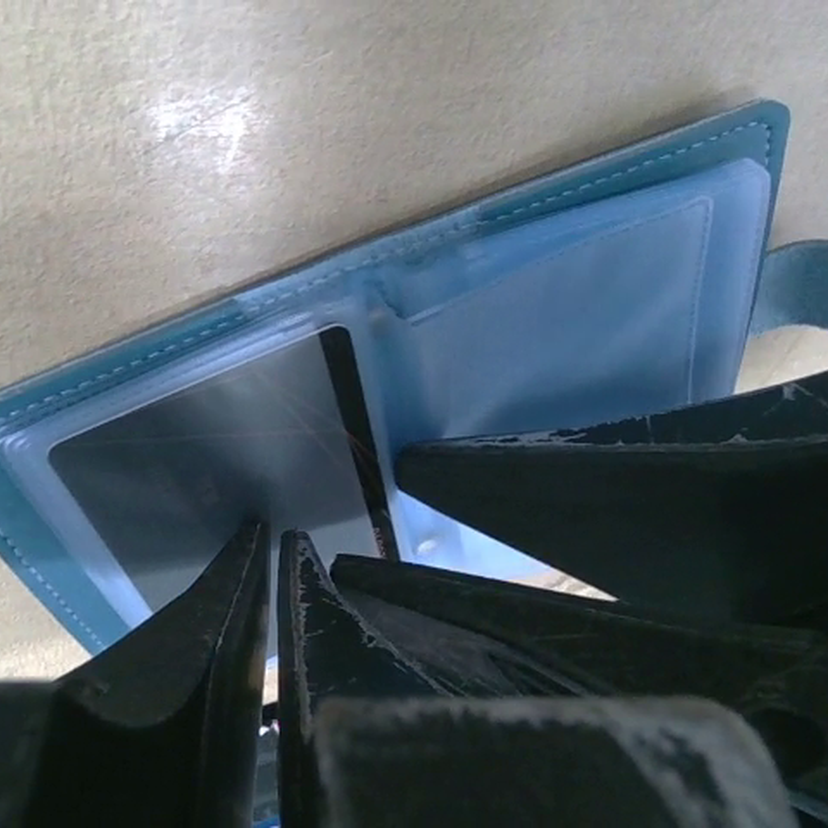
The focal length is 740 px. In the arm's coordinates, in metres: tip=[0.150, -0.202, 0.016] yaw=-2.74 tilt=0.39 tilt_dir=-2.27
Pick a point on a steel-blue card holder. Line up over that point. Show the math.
Steel-blue card holder: pixel (542, 311)
Going straight down, the gripper lands at: (255, 502)
Gap right in the picture ≈ 0.054 m
Gap up in the picture ≈ 0.041 m
Picture right, in the arm's axes = (cos(yaw), sin(yaw)) = (cos(-2.74), sin(-2.74)) = (-0.920, -0.391)
Picture up, in the arm's axes = (-sin(yaw), cos(yaw)) = (0.391, -0.920)
Move = gap right × picture right + gap up × picture up = 0.054 × (-0.920, -0.391) + 0.041 × (0.391, -0.920) = (-0.034, -0.059) m
Target = tip + move = (0.150, -0.202) + (-0.034, -0.059) = (0.116, -0.261) m
Distance to move = √((-0.034)² + (-0.059)²) = 0.068 m
Lined up before moving (within 0.02 m)? 0.068 ≥ 0.02, so no
